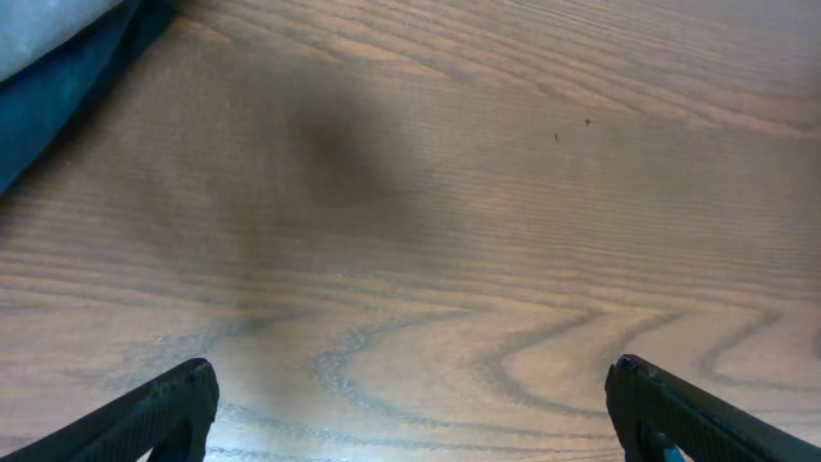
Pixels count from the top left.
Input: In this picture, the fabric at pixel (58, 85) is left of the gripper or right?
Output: left
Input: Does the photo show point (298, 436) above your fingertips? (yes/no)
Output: no
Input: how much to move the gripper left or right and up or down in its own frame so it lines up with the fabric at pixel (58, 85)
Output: 168 millimetres left and 48 millimetres up
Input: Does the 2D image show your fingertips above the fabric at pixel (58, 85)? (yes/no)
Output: no
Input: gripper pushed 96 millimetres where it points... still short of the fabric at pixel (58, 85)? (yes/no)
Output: yes
